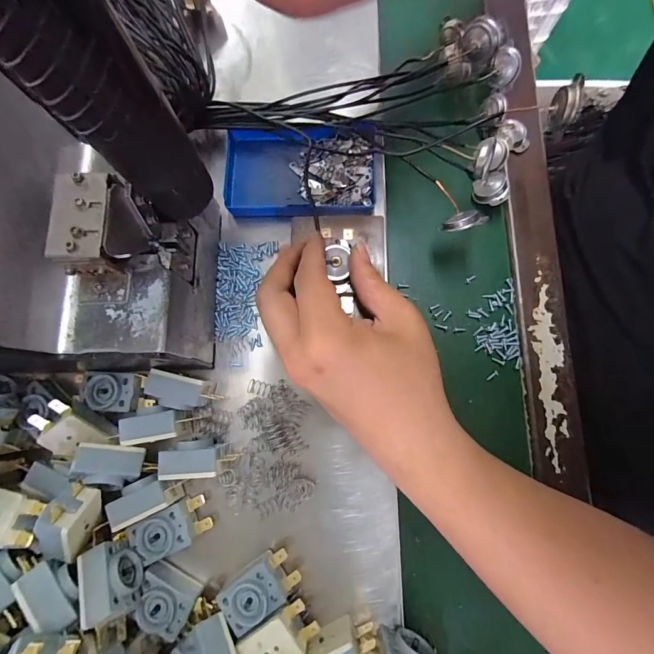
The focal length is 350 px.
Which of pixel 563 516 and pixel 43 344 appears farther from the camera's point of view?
pixel 563 516

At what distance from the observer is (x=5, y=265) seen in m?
0.172

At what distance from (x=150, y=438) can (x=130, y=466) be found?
20 millimetres

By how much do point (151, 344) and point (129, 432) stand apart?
8.2cm

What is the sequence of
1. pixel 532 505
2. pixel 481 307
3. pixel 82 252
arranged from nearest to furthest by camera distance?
pixel 82 252 < pixel 532 505 < pixel 481 307

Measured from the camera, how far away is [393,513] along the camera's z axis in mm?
235

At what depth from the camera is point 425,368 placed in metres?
0.185

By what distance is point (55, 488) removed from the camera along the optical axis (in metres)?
0.219

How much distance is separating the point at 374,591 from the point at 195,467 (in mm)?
139

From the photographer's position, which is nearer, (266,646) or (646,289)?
(266,646)

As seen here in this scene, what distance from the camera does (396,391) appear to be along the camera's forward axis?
183 millimetres

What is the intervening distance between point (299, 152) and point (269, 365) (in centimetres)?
16.9

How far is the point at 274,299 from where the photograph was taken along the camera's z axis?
0.200 metres

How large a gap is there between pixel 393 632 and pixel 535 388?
0.621 ft

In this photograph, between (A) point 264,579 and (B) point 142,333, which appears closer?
(B) point 142,333

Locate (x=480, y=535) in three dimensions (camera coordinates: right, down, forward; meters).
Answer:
(0.082, 0.111, 0.187)

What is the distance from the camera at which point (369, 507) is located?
0.764 ft

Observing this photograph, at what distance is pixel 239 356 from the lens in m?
0.255

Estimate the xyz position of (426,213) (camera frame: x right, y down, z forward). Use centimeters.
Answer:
(8.3, -9.4, 29.1)

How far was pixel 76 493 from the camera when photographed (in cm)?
19.9

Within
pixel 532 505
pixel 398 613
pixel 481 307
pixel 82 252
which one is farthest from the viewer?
pixel 481 307

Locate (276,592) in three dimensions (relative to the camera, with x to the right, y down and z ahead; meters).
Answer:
(-0.030, 0.158, 0.209)

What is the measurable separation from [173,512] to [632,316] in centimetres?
34.0
